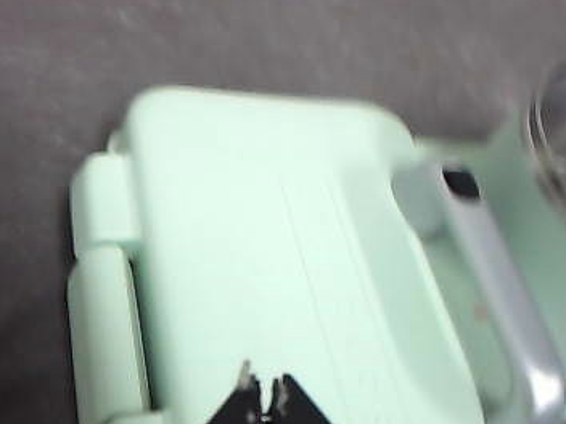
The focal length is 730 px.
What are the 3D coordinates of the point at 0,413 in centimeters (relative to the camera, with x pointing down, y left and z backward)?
(9.3, 12.9, -33.1)

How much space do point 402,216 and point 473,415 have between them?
0.105 m

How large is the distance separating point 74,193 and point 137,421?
117mm

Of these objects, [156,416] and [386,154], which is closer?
[156,416]

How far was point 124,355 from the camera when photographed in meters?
0.291

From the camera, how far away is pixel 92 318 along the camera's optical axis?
302mm

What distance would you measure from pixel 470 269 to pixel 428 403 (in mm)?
63

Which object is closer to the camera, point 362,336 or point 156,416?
point 156,416

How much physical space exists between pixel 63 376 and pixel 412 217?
0.189m

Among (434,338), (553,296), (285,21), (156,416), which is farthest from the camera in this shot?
(285,21)

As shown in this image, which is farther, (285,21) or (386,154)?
(285,21)

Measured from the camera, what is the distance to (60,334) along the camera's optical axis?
364 mm

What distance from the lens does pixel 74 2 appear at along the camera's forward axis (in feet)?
1.649

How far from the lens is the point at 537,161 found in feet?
1.171

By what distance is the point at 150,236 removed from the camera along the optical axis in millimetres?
316

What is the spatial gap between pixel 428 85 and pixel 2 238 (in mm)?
364

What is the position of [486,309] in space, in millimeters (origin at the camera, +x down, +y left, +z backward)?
(42, -88, -318)

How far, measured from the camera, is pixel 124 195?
32.8 cm

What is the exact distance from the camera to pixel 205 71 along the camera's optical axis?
512 millimetres

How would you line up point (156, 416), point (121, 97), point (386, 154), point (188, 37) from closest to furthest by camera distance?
point (156, 416)
point (386, 154)
point (121, 97)
point (188, 37)

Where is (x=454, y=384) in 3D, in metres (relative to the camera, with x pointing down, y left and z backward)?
(0.076, -0.075, -0.321)

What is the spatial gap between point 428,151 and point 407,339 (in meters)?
0.171

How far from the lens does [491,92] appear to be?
0.630 metres
